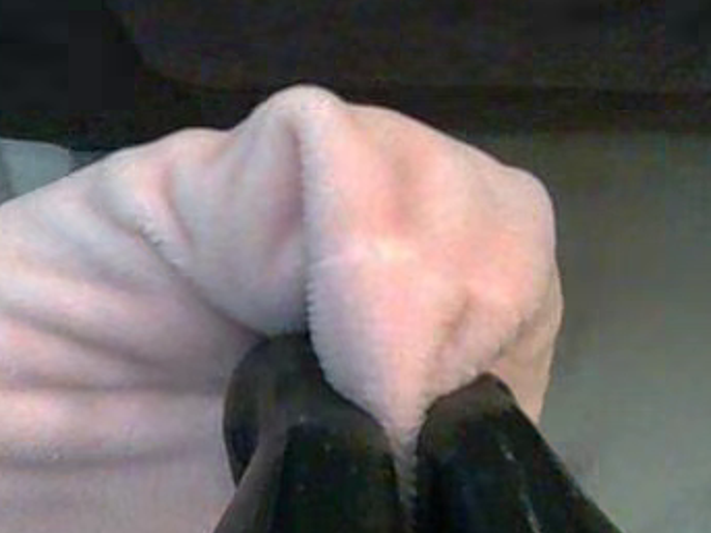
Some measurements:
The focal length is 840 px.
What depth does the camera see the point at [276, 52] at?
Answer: 40.4 centimeters.
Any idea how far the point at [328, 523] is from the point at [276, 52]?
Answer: 36.5 centimeters.
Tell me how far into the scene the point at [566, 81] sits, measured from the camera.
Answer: 44.4 centimeters.
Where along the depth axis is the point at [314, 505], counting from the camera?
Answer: 6.3 centimeters.
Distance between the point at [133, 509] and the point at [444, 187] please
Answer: 5.9 centimeters.
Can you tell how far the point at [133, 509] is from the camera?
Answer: 10.9 centimeters.
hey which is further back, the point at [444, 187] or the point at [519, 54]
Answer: The point at [519, 54].
